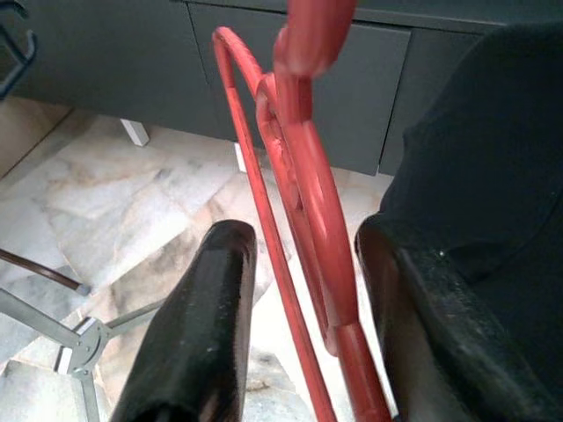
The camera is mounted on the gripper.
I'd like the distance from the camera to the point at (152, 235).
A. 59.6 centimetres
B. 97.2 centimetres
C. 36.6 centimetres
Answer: B. 97.2 centimetres
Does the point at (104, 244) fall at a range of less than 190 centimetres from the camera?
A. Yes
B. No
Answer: A. Yes
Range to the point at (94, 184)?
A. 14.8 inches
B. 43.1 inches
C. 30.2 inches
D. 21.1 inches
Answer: B. 43.1 inches
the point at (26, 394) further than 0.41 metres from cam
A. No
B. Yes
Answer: B. Yes
